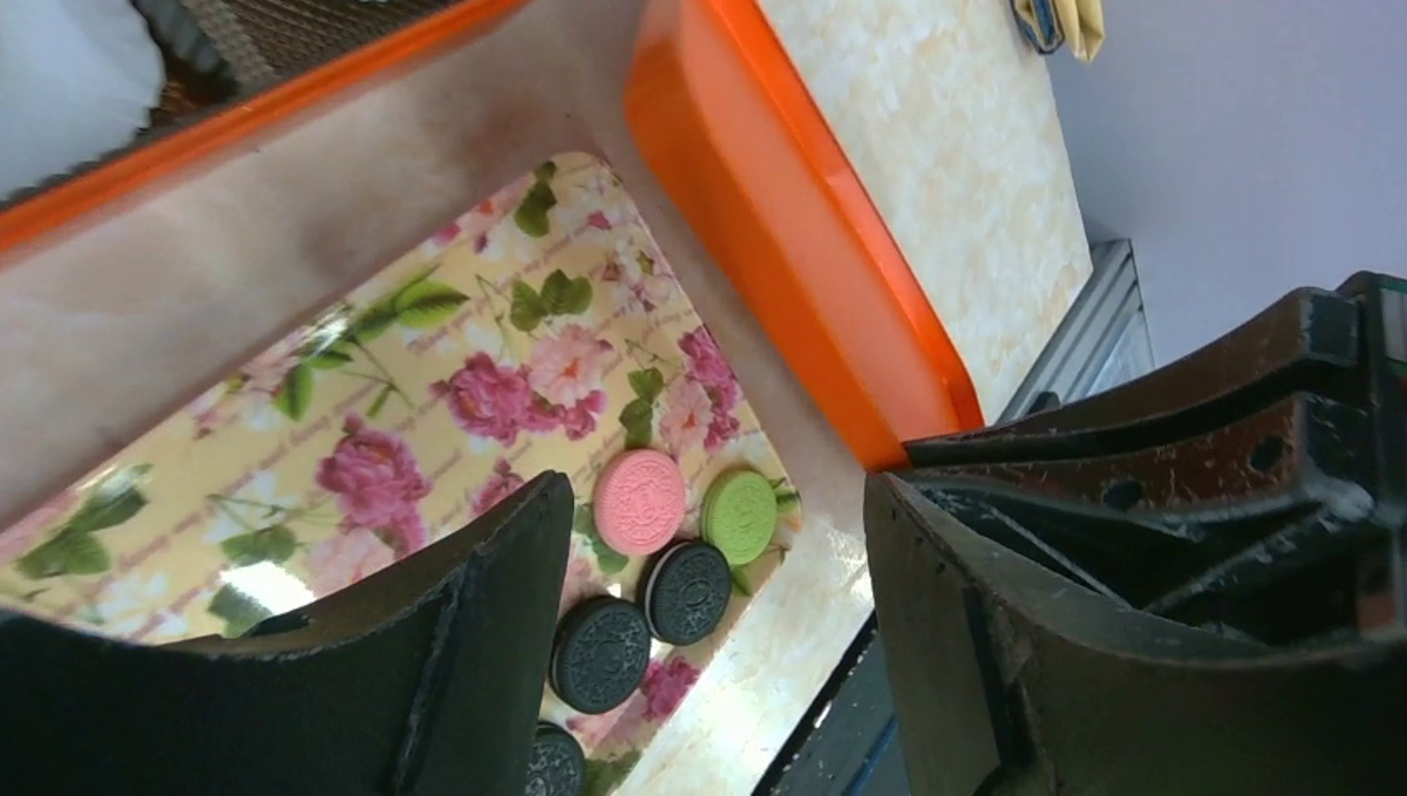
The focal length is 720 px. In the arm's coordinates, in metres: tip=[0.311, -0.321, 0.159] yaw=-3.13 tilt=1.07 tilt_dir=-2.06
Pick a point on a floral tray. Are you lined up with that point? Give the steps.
Floral tray: pixel (515, 360)
Where the gripper would land if lowered straight down: (459, 453)
Error right in the picture ≈ 0.020 m
Error up in the picture ≈ 0.034 m
Picture right, in the arm's axes = (cos(yaw), sin(yaw)) = (cos(-3.13), sin(-3.13)) = (-1.000, -0.012)
Picture up, in the arm's axes = (-sin(yaw), cos(yaw)) = (0.012, -1.000)
Move = error right × picture right + error up × picture up = 0.020 × (-1.000, -0.012) + 0.034 × (0.012, -1.000) = (-0.020, -0.034) m
New position = tip + move = (0.311, -0.321) + (-0.020, -0.034) = (0.291, -0.355) m
Length of the move = √((-0.020)² + (-0.034)²) = 0.039 m
Lined up (within 0.02 m)? 0.039 ≥ 0.02, so no
